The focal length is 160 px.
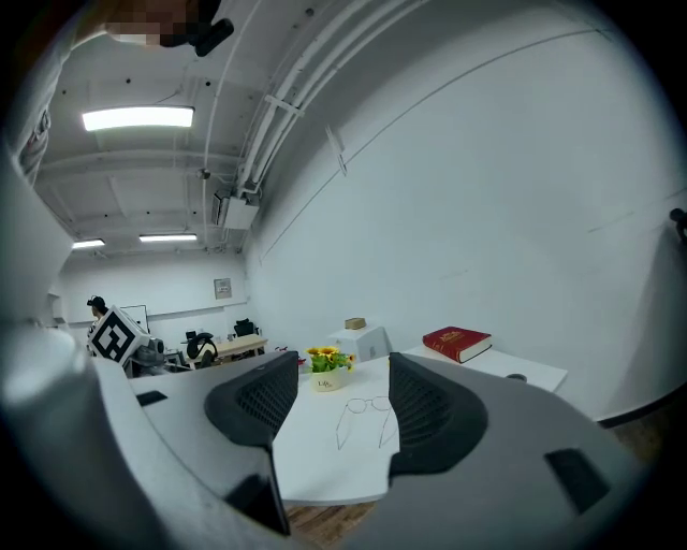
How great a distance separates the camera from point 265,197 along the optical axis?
2882 millimetres

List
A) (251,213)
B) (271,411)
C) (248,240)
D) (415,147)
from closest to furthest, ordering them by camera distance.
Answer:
1. (271,411)
2. (415,147)
3. (251,213)
4. (248,240)

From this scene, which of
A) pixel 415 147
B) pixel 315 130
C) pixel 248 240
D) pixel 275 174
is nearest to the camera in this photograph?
pixel 415 147

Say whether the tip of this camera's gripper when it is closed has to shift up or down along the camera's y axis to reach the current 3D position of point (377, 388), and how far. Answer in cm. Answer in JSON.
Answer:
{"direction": "down", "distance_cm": 35.0}

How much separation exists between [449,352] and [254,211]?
11.184 feet

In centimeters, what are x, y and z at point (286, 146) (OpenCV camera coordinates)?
(-88.9, -200.7, 213.4)

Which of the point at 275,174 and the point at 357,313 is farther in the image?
the point at 275,174

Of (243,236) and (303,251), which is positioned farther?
(243,236)

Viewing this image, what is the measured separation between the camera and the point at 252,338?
2146 millimetres

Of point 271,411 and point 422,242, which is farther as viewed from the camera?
point 422,242

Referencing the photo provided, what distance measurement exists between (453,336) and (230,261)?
557.0 cm

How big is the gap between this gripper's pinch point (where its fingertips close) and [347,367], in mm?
593

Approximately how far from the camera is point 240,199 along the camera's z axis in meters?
2.358

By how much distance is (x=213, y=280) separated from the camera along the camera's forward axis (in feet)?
13.201

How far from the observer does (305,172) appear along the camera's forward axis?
180.9cm

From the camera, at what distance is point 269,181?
262.6 centimetres

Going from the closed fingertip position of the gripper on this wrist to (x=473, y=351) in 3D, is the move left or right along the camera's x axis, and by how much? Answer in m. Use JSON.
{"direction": "right", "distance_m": 0.499}

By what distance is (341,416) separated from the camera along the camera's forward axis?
1.256ft

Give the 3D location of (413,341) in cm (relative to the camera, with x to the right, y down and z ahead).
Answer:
(45.9, 43.8, 94.4)

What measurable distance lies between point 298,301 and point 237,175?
7.482 feet

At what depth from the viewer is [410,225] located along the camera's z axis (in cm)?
93.3

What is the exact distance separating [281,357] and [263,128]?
2078 millimetres

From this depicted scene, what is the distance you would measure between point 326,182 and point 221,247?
14.933 feet

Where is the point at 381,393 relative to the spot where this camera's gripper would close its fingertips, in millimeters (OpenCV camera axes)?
(136, 343, 345)

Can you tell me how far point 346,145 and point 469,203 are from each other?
1210mm

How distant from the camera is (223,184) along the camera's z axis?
7.698 feet

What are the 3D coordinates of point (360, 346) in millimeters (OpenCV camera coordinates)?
(110, 448, 930)
